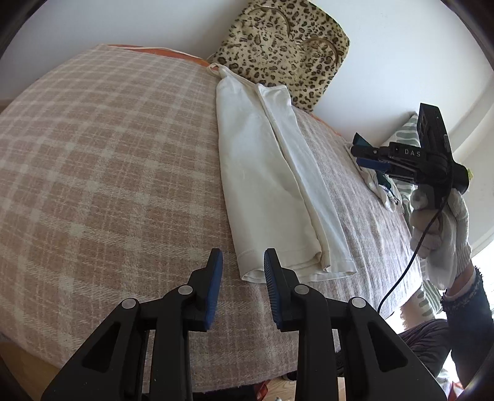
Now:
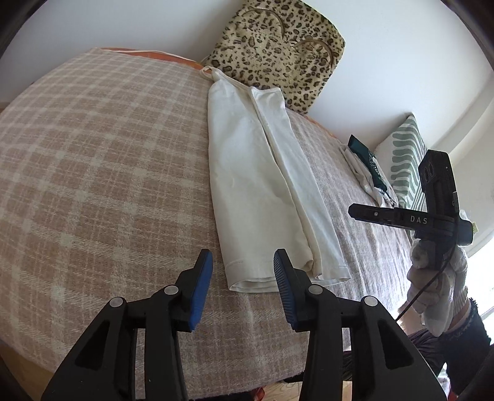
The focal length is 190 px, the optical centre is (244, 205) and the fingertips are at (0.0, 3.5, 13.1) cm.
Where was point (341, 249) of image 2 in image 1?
[347, 244]
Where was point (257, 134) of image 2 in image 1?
[265, 130]
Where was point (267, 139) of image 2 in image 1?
[275, 135]
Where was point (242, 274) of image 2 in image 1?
[253, 264]
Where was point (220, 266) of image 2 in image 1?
[231, 257]
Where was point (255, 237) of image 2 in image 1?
[266, 228]
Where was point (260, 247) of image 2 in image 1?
[270, 238]
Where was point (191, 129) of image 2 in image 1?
[201, 123]
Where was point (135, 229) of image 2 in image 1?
[147, 219]
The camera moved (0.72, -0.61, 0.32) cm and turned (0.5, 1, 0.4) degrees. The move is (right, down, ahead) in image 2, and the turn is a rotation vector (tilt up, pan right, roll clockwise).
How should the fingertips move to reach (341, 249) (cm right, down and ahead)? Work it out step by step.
Same point in image 1: (347, 244)
Lens distortion: too large to triangulate
Depth: about 24.7 cm
Right of the camera: about 14.2 cm
Down from the camera: about 6.5 cm
From the fingertips = (right, down, depth) - fingertips = (14.2, 6.5, 24.7) - (0.0, 3.5, 13.1) = (14.2, 3.0, 11.6) cm
Between the fingers? no
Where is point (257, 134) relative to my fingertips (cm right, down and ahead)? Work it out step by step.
Same point in image 1: (265, 130)
Lens distortion: small
With the camera's turn undone = (265, 130) rotated by (-0.5, -1, -0.4) degrees = (261, 132)
Disparity in x = 261 - 257 = 4 px, too small to triangulate
Depth: about 28.7 cm
Right of the camera: about 2.2 cm
Down from the camera: about -11.3 cm
From the fingertips = (right, down, depth) - fingertips = (2.2, -11.3, 28.7) - (0.0, 3.5, 13.1) = (2.2, -14.8, 15.6) cm
Between the fingers? no
